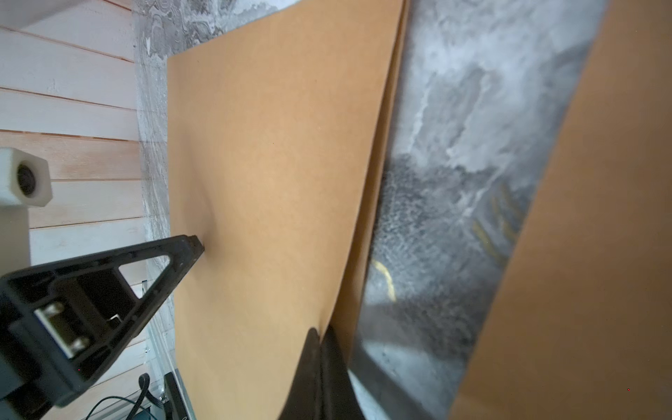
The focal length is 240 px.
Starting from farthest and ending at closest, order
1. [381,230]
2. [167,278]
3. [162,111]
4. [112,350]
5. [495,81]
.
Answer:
[162,111] → [167,278] → [112,350] → [381,230] → [495,81]

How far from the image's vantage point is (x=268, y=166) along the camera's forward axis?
113 mm

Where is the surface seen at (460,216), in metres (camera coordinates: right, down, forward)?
(0.035, 0.002, 0.060)

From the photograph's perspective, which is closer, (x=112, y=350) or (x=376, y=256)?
(x=376, y=256)

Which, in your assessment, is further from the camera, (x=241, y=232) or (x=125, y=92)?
(x=125, y=92)

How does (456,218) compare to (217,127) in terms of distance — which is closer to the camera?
(456,218)

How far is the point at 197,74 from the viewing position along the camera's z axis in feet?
0.54

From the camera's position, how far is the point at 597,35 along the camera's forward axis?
4.2cm

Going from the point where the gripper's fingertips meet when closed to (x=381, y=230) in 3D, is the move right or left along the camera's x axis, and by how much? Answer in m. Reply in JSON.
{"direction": "right", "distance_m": 0.019}

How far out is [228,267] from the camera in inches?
6.13

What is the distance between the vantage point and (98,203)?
0.40 metres

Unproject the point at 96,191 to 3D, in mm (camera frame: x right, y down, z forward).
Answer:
(-378, -25, 391)

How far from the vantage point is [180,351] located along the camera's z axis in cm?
29.6

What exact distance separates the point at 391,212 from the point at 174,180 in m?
0.23

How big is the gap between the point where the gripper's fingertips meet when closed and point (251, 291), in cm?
5.9

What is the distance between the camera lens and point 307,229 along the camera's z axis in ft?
0.32

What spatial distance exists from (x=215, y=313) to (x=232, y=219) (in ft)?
0.27

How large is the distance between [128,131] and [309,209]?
438 millimetres

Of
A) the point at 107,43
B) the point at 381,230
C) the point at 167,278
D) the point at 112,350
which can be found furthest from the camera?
the point at 107,43

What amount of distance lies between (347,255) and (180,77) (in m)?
0.20

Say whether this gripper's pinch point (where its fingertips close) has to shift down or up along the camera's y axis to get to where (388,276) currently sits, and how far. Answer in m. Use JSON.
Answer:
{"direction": "up", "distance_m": 0.030}

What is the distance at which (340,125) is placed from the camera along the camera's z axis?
0.267 ft

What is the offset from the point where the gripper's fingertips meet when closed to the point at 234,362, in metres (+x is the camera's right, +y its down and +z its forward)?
(-0.062, 0.050, 0.069)

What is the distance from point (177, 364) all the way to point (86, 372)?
0.26 m

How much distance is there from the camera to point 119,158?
391 millimetres

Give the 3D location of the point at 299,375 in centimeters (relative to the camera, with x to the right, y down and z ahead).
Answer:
(-0.7, 4.6, 7.0)

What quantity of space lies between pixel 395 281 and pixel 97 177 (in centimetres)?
50.5
